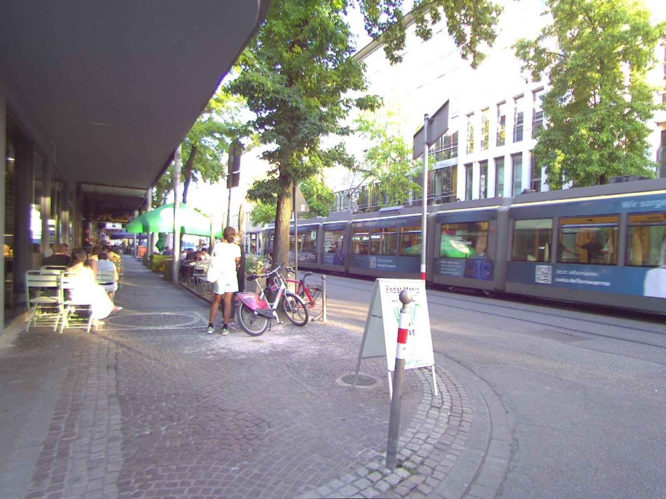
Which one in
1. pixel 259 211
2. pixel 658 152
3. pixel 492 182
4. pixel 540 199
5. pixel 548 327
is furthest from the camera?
pixel 259 211

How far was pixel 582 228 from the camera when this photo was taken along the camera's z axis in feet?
42.2

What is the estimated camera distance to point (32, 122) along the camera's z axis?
7513mm

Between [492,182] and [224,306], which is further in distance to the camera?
[492,182]

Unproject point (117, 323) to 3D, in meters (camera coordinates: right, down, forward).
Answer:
(-3.49, 1.16, 6.86)

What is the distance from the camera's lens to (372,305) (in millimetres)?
4354

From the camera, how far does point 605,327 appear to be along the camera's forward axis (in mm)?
8080

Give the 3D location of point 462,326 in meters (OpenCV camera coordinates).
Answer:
(2.59, 1.47, 8.05)

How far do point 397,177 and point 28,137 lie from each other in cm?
2433

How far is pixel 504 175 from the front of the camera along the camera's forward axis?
83.7 feet

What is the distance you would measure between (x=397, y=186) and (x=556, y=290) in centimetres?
1843

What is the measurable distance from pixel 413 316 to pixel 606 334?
371 cm

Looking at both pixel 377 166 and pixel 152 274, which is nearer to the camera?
pixel 152 274

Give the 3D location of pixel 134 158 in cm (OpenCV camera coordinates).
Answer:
(-526, -234, 1125)

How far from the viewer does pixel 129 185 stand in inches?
657

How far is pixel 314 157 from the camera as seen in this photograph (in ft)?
26.8

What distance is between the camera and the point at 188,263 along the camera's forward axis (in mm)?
14569

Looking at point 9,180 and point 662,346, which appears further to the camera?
point 9,180

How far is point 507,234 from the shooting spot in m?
12.7

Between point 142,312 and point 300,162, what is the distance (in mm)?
4675

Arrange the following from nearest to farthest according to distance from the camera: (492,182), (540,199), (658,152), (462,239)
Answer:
(540,199) → (462,239) → (658,152) → (492,182)

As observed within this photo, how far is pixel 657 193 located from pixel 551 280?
3.31 meters

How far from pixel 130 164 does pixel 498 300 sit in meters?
11.4
